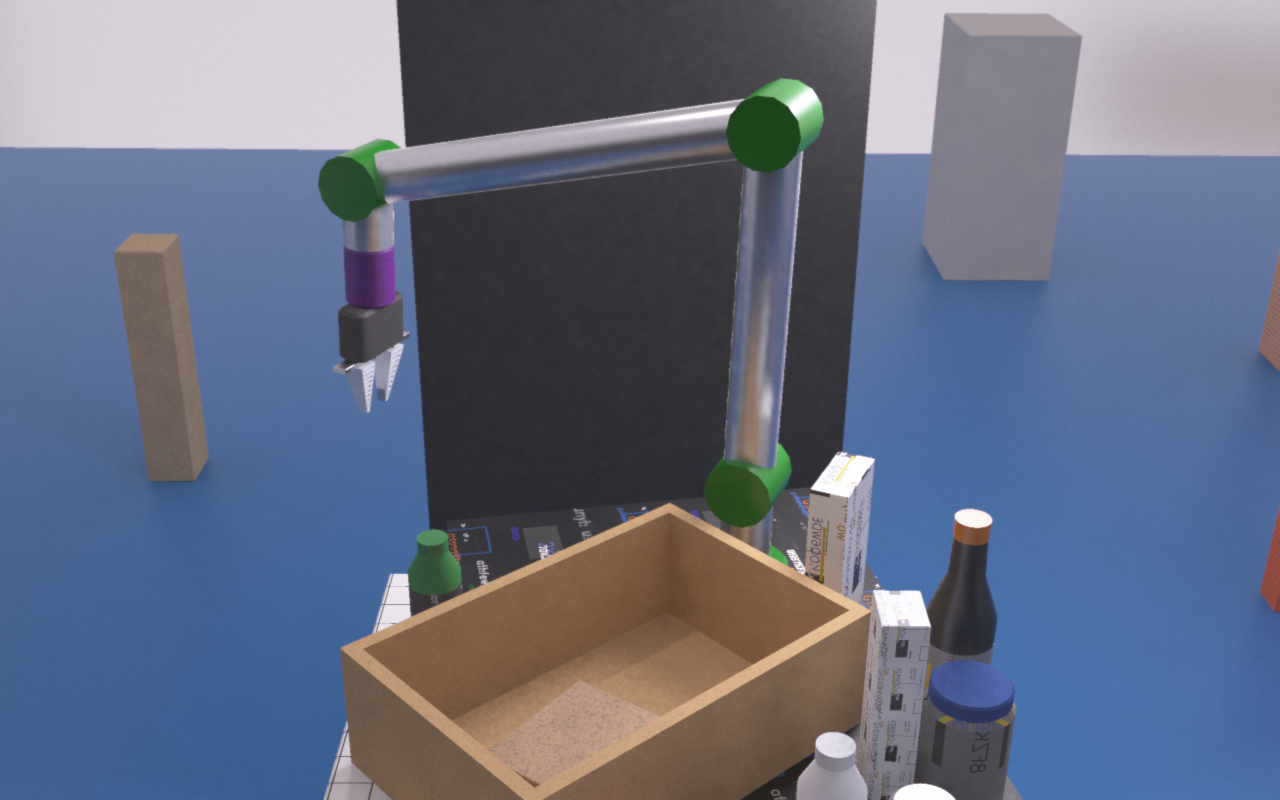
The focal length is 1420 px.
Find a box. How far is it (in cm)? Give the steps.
Position in the image: (893, 691)
Endpoints: (864, 692), (922, 698)
Size in pixels = √((922 − 864)² + (698 − 692)²) = 58 px
Real size ≈ 4.5 cm
Distance = focal length × real size ÷ size in pixels = 1420 × 4.5 ÷ 58 = 110.2 cm
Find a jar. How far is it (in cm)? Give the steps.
Position in the image: (966, 730)
Endpoints: (920, 725), (1011, 735)
Size in pixels = √((1011 − 920)² + (735 − 725)²) = 92 px
Real size ≈ 7.1 cm
Distance = focal length × real size ÷ size in pixels = 1420 × 7.1 ÷ 92 = 109.6 cm
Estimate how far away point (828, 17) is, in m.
1.614
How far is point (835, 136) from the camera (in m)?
1.672
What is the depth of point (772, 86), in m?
1.279
